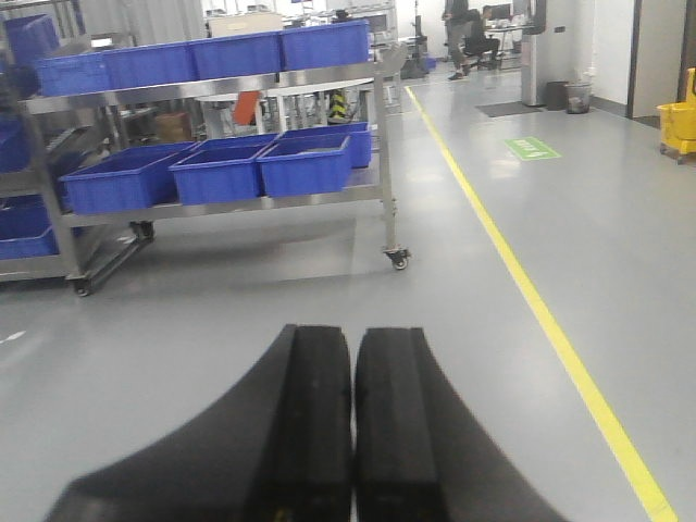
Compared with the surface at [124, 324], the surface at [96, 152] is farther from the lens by 69 centimeters.
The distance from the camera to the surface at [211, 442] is 7 centimeters.
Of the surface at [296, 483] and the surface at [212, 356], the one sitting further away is the surface at [212, 356].
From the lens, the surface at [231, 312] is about 216 centimeters away.
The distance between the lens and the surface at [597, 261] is 220 centimeters.
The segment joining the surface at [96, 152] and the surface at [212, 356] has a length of 156 centimeters.
